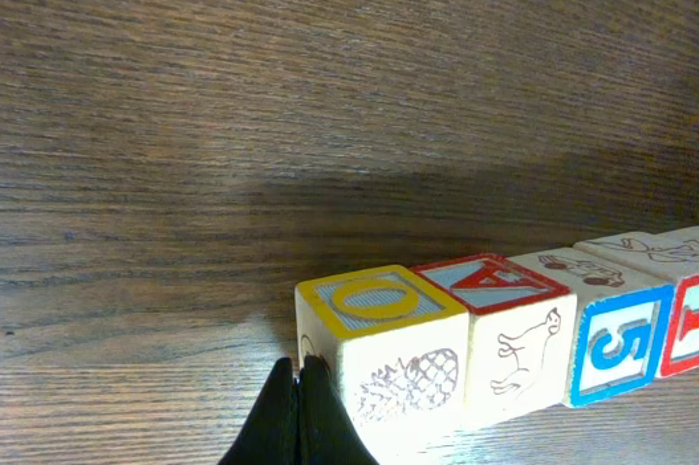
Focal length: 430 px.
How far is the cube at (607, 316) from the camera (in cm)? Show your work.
Actual size ≈ 3.8 cm
Edge pixels: (583, 252), (634, 388)
Apparent size = √((634 − 583)² + (388 − 252)²) = 145 px
Depth = focal length × actual size / apparent size = 430 × 3.8 / 145 = 11.3 cm
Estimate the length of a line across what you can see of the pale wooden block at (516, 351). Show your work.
Actual size ≈ 4.0 cm
Edge pixels: (484, 254), (535, 409)
Apparent size = √((535 − 484)² + (409 − 254)²) = 163 px
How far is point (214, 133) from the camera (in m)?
0.094
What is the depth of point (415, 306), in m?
0.093
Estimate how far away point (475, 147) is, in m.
0.115
